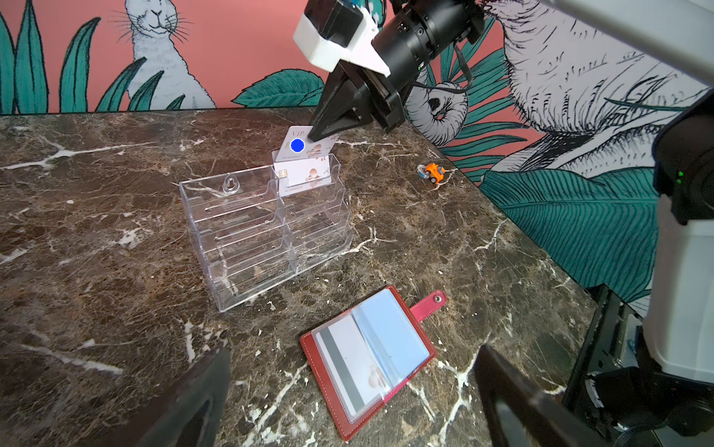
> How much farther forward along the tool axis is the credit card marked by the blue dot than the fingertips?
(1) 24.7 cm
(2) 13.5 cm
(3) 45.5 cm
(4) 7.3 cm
1
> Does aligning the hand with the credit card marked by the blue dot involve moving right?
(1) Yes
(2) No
2
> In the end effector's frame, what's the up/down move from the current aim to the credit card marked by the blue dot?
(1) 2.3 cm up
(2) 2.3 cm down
1
